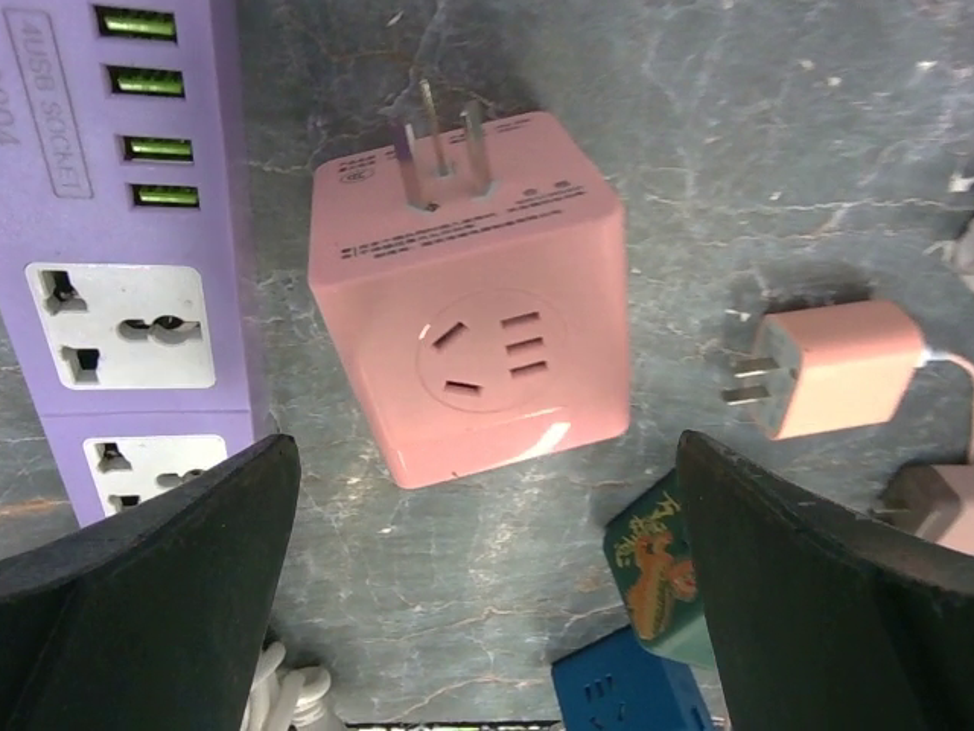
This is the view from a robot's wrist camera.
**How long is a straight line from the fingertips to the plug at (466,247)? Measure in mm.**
around 51 millimeters

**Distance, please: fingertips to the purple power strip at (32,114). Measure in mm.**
around 107 millimeters

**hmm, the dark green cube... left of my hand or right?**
right

